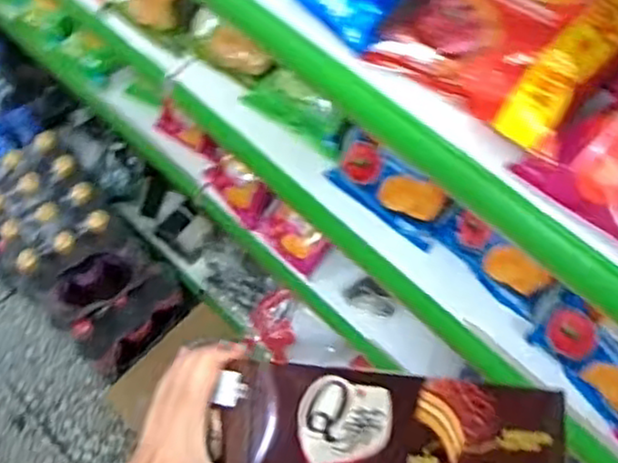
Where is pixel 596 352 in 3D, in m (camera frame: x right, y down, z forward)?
(0.259, 0.108, 0.665)

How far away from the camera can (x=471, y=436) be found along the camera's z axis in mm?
436

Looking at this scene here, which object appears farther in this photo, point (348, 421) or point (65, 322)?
point (65, 322)

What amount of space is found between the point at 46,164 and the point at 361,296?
575 mm

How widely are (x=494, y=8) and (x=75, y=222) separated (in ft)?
2.64

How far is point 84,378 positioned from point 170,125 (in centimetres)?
64.8

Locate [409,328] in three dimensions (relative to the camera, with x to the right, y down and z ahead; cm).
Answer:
(14.6, 14.2, 106.5)

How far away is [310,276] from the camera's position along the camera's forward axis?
107.3cm

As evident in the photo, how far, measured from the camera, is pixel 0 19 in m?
1.28

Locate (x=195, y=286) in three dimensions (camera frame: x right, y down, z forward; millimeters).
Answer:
(-237, 114, 1470)

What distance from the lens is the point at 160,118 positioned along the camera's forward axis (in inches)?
46.72

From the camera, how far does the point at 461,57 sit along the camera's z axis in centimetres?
50.2

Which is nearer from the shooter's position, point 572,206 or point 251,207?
point 572,206

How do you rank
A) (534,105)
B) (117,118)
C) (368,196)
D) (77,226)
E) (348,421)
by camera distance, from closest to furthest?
(348,421), (534,105), (368,196), (77,226), (117,118)

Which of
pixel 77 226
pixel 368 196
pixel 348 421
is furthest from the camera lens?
pixel 77 226

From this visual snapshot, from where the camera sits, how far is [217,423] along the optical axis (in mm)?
399

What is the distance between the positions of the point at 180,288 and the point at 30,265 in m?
0.40

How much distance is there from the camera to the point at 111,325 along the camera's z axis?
4.481 ft

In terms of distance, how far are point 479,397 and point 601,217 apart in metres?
0.15

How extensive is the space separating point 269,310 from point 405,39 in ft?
2.86

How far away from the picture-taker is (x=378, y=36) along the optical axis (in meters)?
0.53

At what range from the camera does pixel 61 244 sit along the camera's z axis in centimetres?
110.8

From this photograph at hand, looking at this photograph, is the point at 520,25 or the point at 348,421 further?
the point at 520,25
